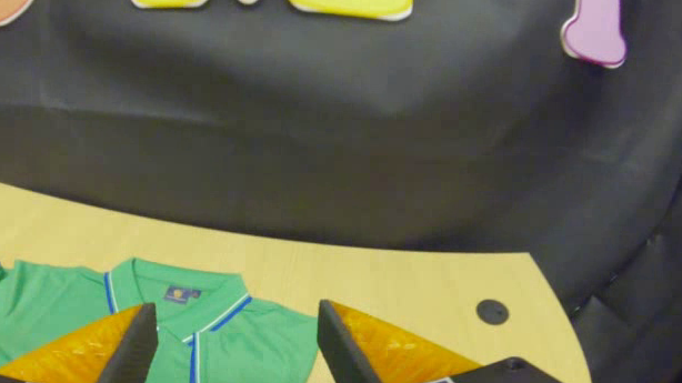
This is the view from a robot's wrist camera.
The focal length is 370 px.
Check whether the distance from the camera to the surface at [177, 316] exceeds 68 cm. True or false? false
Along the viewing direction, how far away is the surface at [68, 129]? Maybe 40.3 cm.
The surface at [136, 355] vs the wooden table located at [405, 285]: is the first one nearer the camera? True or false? true
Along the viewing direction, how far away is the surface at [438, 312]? Roughly 43.7 cm from the viewpoint.
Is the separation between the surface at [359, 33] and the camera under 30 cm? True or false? false
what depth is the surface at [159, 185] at Its depth is about 47.0 cm.
